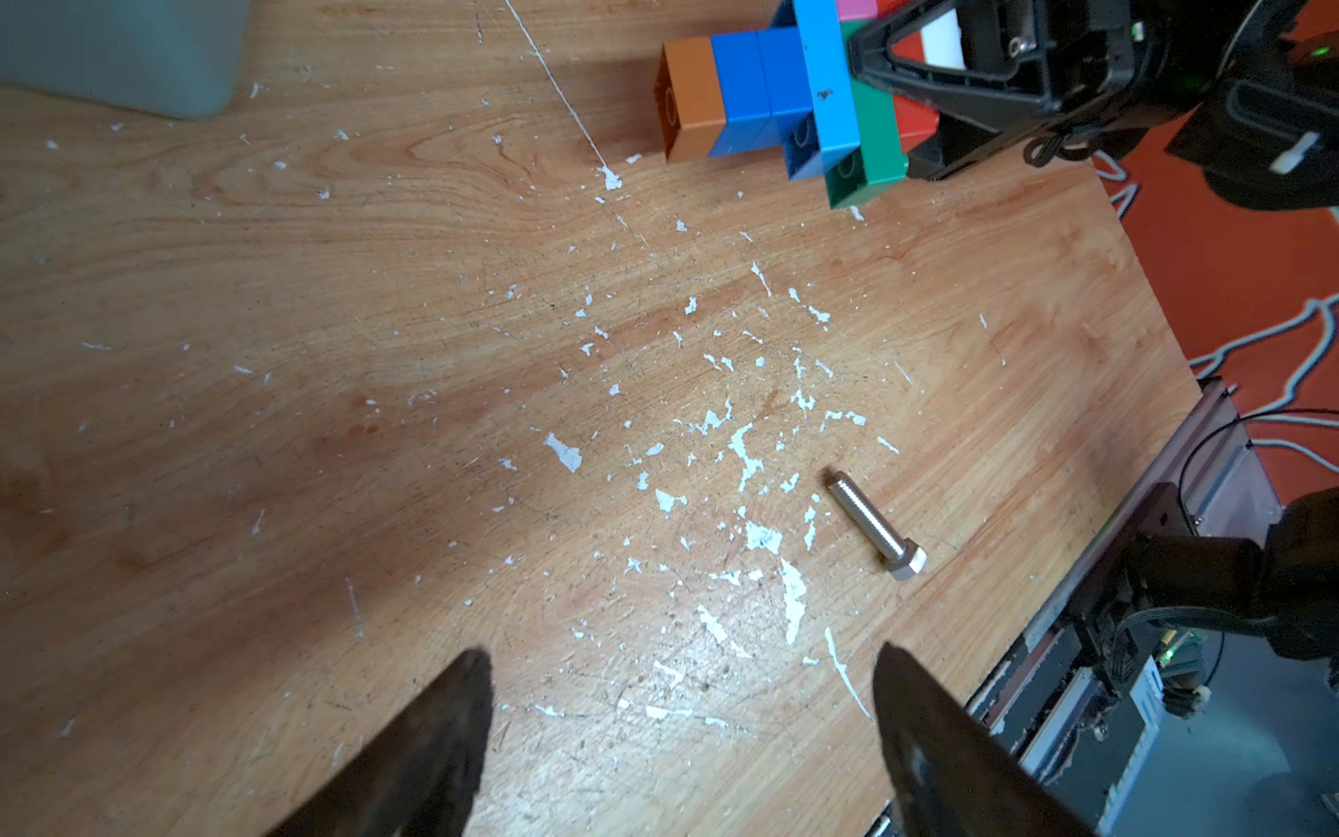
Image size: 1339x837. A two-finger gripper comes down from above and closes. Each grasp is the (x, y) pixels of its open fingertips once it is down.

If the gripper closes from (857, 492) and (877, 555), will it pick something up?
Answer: No

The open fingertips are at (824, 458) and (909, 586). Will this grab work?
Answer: Yes

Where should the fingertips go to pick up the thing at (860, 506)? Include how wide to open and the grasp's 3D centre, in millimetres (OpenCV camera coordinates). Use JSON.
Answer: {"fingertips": [[851, 545], [882, 503]], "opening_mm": 35, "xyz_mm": [109, 64, 271]}

